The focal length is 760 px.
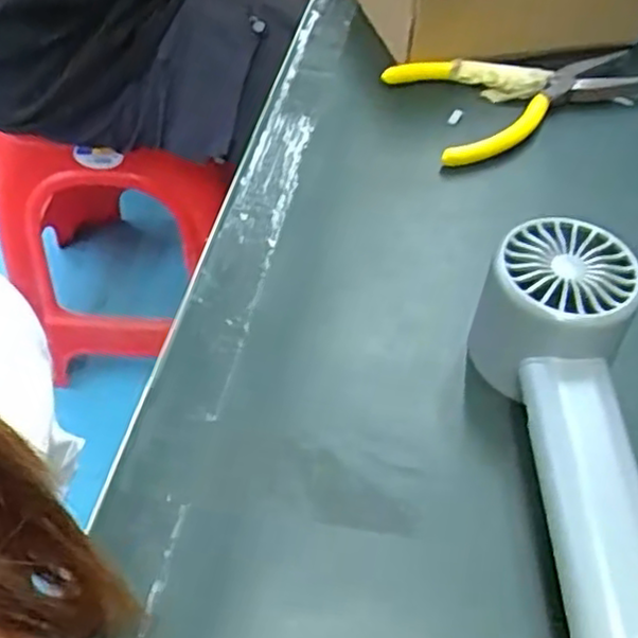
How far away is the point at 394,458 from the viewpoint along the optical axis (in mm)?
289

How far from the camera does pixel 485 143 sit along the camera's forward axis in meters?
0.401

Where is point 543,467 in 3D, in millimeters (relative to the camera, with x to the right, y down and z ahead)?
(79, 52, 269)

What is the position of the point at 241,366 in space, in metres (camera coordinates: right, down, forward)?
(-0.032, 0.019, 0.314)

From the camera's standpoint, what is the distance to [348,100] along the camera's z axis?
441 millimetres

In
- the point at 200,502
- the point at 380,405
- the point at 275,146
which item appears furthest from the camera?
the point at 275,146

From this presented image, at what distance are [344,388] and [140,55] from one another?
0.622 m

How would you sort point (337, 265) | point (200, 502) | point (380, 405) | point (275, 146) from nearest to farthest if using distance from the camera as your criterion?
point (200, 502)
point (380, 405)
point (337, 265)
point (275, 146)

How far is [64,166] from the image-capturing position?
960 millimetres

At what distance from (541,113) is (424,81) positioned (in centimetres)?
7.7

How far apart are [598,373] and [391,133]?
0.201 meters

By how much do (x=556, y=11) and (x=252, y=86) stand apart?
0.412 meters

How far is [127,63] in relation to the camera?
814mm

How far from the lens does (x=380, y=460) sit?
288mm

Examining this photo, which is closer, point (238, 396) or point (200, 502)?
point (200, 502)

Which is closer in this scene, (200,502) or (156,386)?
(200,502)

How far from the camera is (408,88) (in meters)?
0.453

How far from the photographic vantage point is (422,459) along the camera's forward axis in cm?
28.9

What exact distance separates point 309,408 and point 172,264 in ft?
4.018

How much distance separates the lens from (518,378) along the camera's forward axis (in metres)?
0.290

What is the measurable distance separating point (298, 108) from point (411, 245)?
0.126 metres

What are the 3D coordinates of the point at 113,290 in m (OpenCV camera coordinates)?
(-0.384, -0.053, 1.429)

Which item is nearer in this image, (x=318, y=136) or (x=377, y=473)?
(x=377, y=473)
